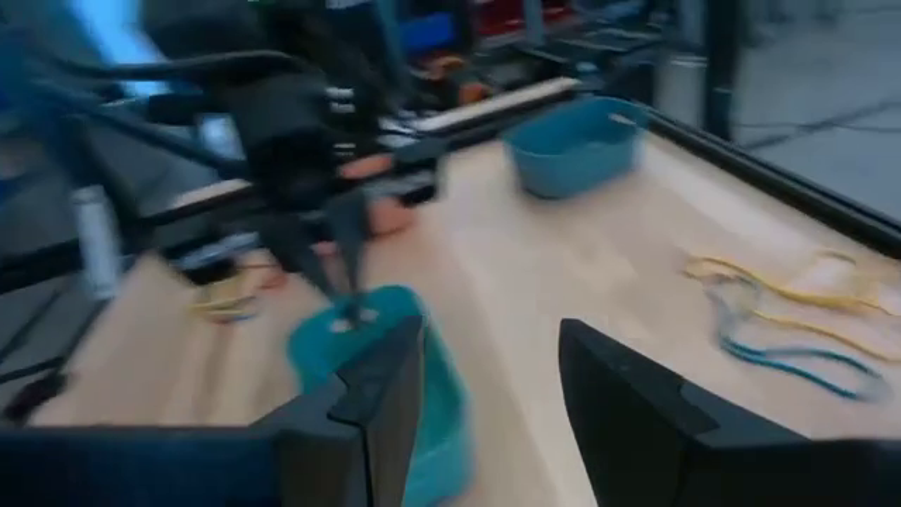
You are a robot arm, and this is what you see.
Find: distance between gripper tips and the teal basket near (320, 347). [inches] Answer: It measures 10.6 inches.
